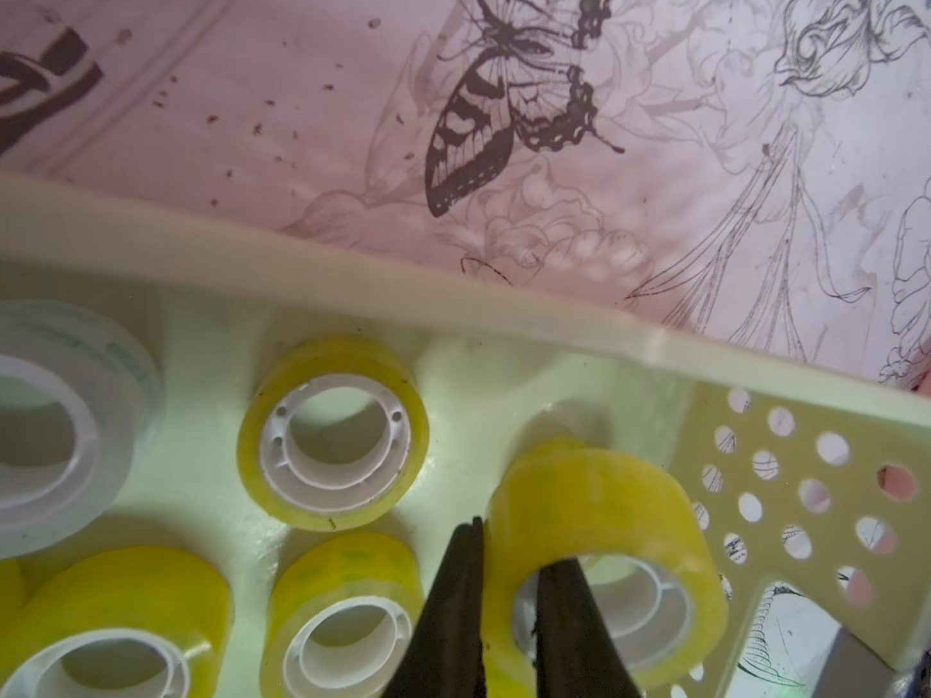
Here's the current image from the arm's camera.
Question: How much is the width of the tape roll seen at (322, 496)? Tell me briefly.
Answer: Just about 4.4 centimetres.

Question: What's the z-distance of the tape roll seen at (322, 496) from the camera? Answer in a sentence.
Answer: That's 11.3 centimetres.

